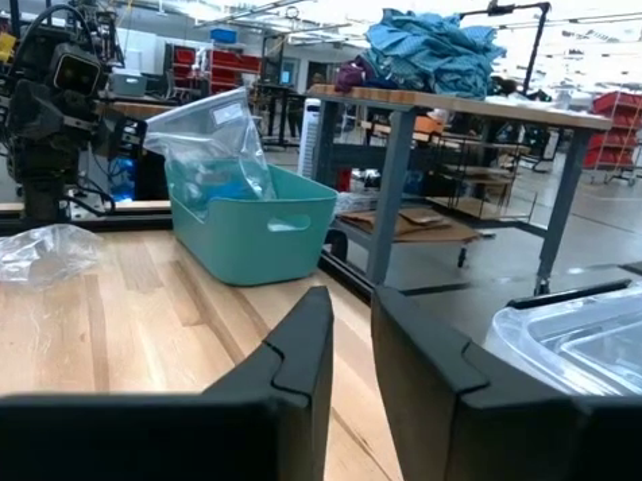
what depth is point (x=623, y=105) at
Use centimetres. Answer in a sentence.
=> In this image, the depth of point (x=623, y=105) is roughly 498.5cm.
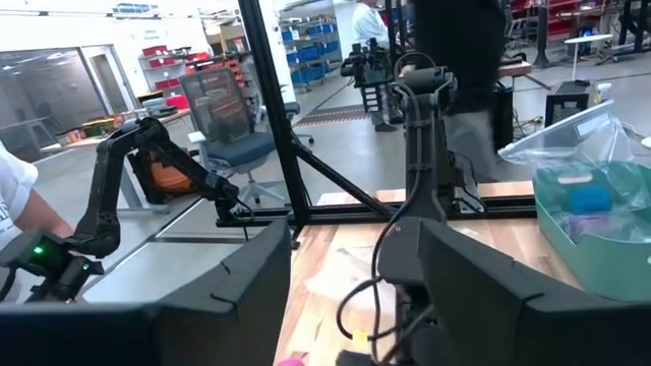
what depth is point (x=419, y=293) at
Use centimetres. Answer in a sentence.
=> In this image, the depth of point (x=419, y=293) is roughly 34.1cm.
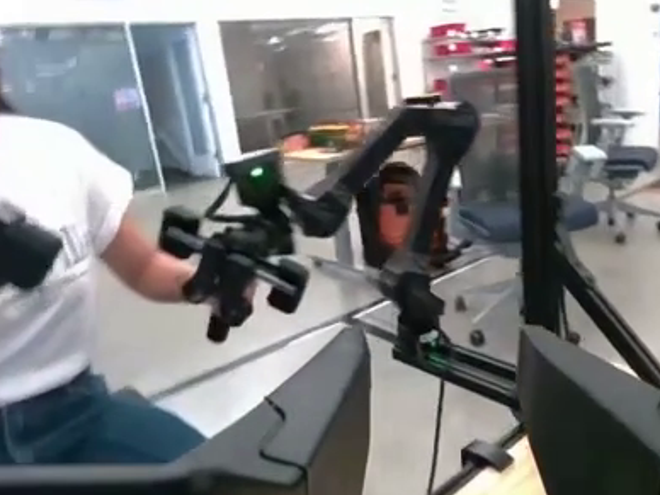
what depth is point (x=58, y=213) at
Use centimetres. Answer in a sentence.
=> In this image, the depth of point (x=58, y=213) is roughly 71.8cm.
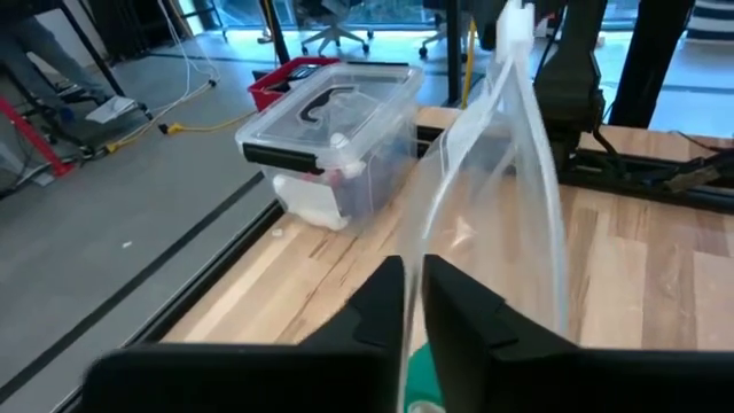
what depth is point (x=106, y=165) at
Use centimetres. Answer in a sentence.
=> In this image, the depth of point (x=106, y=165) is roughly 280.0cm.
